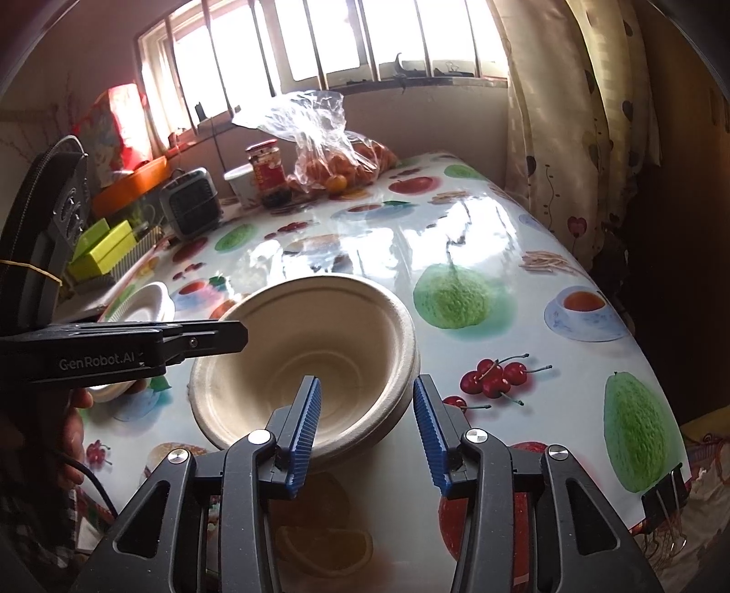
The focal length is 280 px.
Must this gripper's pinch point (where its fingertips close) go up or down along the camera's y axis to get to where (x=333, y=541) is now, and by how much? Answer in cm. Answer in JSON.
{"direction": "down", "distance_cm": 9.1}

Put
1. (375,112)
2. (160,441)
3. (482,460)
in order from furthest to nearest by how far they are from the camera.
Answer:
(375,112), (160,441), (482,460)

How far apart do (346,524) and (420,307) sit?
17.8 cm

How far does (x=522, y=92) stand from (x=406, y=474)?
0.624m

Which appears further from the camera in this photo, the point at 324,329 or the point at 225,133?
the point at 225,133

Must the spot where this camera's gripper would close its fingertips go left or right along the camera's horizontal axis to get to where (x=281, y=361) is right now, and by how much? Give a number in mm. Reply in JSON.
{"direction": "left", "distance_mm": 59}

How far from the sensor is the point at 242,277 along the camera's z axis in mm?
335

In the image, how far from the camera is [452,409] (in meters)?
0.091

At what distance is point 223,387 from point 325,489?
0.086m

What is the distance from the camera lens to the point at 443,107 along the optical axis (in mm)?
571

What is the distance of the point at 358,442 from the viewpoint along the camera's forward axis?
0.103m

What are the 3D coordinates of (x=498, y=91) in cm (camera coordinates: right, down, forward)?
(36.0, -58.6, 51.9)

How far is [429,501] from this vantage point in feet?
0.413

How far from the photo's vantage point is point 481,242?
0.960ft

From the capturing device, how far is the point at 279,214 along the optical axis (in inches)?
18.88

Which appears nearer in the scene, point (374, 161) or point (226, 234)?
point (226, 234)

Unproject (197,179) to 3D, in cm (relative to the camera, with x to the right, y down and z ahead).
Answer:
(-33.5, -26.5, 45.0)

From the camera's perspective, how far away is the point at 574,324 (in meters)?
0.183

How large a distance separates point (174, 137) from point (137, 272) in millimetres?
518

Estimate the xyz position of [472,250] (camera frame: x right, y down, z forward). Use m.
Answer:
(0.118, -0.065, 0.286)

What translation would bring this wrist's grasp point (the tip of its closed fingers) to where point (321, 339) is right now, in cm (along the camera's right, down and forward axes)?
(-3.0, -1.7, 6.2)

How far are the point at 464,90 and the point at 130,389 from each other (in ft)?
2.947

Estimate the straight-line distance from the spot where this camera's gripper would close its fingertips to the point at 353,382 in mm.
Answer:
43

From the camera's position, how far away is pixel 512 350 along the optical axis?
187 mm

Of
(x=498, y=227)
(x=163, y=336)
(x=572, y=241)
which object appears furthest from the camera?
(x=572, y=241)

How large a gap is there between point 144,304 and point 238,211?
0.333 meters
